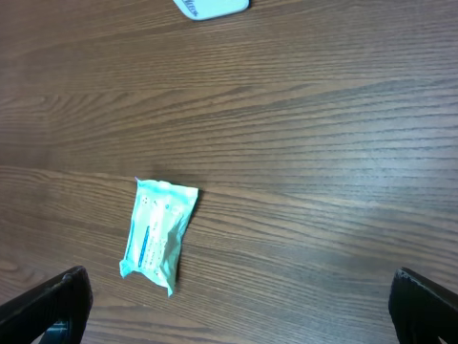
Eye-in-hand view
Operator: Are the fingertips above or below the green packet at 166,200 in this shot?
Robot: Below.
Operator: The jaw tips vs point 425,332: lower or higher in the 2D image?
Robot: Higher.
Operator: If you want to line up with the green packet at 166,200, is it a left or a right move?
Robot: Left.
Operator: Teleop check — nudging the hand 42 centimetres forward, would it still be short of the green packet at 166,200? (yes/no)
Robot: No.
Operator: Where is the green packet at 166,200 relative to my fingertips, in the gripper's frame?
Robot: 8.7 centimetres left, 11.4 centimetres down, 24.8 centimetres forward.
